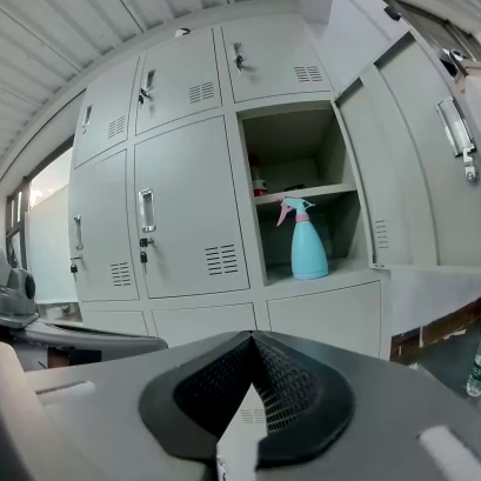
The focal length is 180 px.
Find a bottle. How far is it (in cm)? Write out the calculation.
Pixel: (308, 256)
Edges: (291, 198), (310, 279)
Size in the image = √((310 - 291)² + (279 - 198)²) = 83 px
Physical size ≈ 18.7 cm
Distance = focal length × physical size / size in the image = 180 × 18.7 / 83 = 40.6 cm
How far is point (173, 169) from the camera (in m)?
0.387
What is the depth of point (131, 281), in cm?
39.7
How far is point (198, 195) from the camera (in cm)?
38.1
